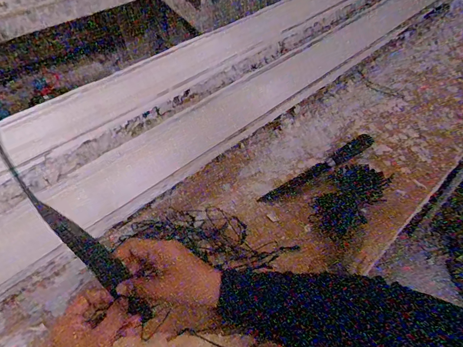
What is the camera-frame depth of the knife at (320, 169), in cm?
59.2
